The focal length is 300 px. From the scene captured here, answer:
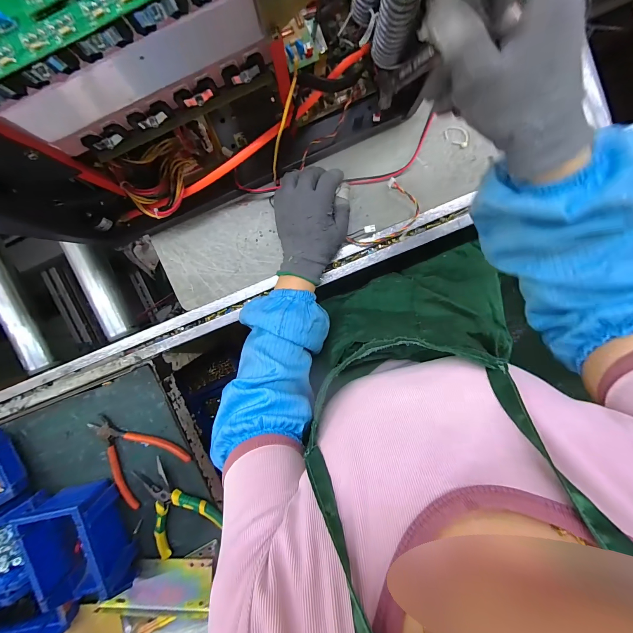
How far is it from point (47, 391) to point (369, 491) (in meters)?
0.511

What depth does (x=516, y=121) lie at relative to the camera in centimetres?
19.9

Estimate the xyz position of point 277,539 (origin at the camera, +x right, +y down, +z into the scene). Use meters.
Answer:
(-0.027, 0.149, 0.205)

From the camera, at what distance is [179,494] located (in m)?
0.441

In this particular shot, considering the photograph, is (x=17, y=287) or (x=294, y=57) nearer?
(x=294, y=57)

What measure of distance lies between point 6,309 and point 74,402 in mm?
202

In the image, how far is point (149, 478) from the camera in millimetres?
449

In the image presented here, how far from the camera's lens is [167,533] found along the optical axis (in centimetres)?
45.4

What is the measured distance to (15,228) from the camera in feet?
0.937

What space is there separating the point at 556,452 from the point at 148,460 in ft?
1.597

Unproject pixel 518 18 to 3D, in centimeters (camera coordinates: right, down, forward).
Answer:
(11.1, -16.6, 16.8)

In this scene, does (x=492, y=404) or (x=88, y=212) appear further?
(x=88, y=212)

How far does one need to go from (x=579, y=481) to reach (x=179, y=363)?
481 millimetres

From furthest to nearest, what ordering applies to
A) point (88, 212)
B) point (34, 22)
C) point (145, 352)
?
point (145, 352) → point (88, 212) → point (34, 22)

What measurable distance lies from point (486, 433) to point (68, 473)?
0.556 meters

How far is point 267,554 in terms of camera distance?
19.9cm

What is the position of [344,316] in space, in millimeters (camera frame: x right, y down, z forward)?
(42, -1, 482)

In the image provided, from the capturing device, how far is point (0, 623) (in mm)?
459

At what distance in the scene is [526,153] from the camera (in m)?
0.211

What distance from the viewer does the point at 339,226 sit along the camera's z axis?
37.5 cm

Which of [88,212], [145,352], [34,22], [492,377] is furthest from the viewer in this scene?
[145,352]

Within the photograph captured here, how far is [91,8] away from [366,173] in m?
0.331

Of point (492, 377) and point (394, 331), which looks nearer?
point (492, 377)
